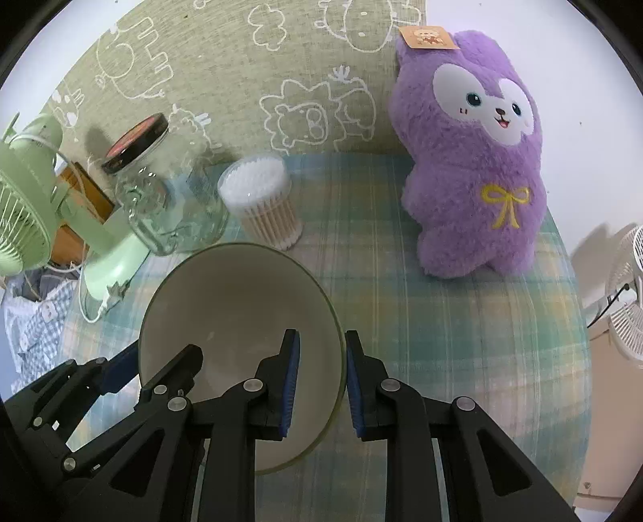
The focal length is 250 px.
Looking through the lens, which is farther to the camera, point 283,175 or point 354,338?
point 283,175

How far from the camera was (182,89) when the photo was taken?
20.3cm

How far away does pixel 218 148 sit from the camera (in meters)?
0.284

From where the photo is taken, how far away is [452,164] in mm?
142

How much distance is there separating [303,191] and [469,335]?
0.215m

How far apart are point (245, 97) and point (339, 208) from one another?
16.6cm

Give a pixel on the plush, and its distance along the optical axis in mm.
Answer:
[478, 161], 130 mm

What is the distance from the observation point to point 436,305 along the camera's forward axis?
17.9 cm

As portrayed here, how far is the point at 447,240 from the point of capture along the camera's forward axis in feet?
0.541

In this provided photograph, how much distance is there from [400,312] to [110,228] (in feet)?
1.336

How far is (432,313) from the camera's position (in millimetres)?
177

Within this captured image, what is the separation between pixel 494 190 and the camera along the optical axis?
0.132m

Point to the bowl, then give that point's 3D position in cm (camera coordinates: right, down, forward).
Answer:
(241, 318), at (-5.4, 3.8, 15.7)

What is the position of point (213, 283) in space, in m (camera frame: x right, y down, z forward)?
(-0.069, 0.014, 0.147)

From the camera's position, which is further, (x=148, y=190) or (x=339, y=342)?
(x=148, y=190)

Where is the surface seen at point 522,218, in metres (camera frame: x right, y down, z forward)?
(0.147, -0.033, 0.135)

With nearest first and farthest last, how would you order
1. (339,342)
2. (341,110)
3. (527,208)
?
(339,342) → (527,208) → (341,110)

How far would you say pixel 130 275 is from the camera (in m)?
0.245

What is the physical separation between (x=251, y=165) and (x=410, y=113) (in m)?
0.130
